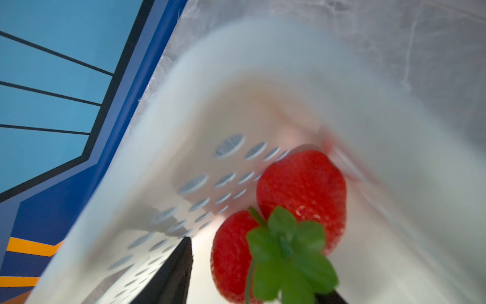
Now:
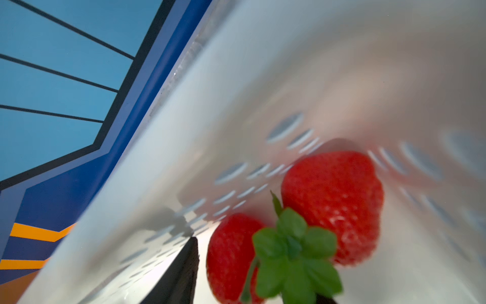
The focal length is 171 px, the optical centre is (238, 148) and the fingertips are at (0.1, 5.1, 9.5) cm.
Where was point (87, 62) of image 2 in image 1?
[70, 82]
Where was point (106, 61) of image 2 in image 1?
[87, 79]
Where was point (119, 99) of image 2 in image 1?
[103, 112]
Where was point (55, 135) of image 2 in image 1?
[45, 148]
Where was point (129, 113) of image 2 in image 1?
[114, 124]
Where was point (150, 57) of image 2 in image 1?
[128, 72]
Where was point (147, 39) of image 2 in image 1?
[124, 58]
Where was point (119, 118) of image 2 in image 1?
[104, 129]
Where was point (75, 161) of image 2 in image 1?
[67, 172]
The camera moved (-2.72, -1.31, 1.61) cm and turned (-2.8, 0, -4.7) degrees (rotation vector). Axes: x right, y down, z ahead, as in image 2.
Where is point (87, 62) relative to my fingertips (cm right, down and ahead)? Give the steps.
In image 1: (70, 82)
Lens distortion: small
Corrected for the turn = (70, 82) rotated by (2.8, 0, 4.7) degrees = (73, 58)
Parallax in x = 73 - 87 = -14 px
Pixels from centre = 73 - 238 = -165 px
Depth = (focal length × move right - pixels from centre × move ahead) / parallax = (171 × (-2.72) - (-165) × 1.61) / (-14) = (-465.12 - (-265.65)) / (-14) = -199.47 / (-14) = 14.2 cm
Right of the camera ≈ -12.6 cm
Down from the camera ≈ -6.7 cm
From the fingertips = (right, down, depth) - fingertips = (-12.6, -6.7, 14.2) - (0.1, 5.1, 9.5) = (-12.7, -11.8, 4.7) cm
If I closed now, would that point be between the fingertips? no
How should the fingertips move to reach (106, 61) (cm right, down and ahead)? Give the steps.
In image 1: (87, 79)
Lens distortion: small
Corrected for the turn = (87, 79) rotated by (2.8, 0, 4.7) degrees = (90, 57)
Parallax in x = 90 - 106 = -16 px
Pixels from centre = 90 - 238 = -148 px
Depth = (focal length × move right - pixels from centre × move ahead) / parallax = (171 × (-2.72) - (-148) × 1.61) / (-16) = (-465.12 - (-238.28)) / (-16) = -226.84 / (-16) = 14.2 cm
Right of the camera ≈ -11.0 cm
Down from the camera ≈ -6.8 cm
From the fingertips = (right, down, depth) - fingertips = (-11.0, -6.8, 14.2) - (0.1, 5.1, 9.5) = (-11.1, -11.9, 4.7) cm
If I closed now, would that point be between the fingertips? no
